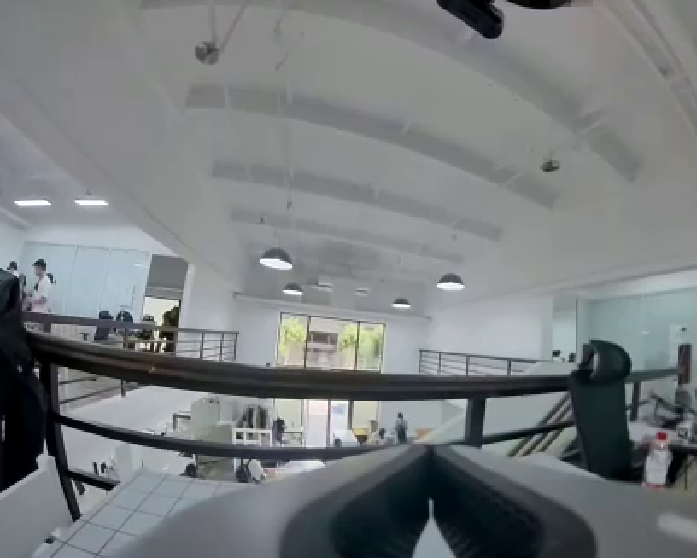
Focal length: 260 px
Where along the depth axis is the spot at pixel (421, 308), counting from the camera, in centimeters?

605.1 centimeters.

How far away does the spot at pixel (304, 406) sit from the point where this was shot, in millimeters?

6091 millimeters.

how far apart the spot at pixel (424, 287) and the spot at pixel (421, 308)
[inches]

20.3 inches.

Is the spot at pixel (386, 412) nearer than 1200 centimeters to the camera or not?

Yep.

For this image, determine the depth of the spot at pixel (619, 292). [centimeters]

309.4 centimeters.

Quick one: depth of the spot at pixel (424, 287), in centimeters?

610.9 centimeters.

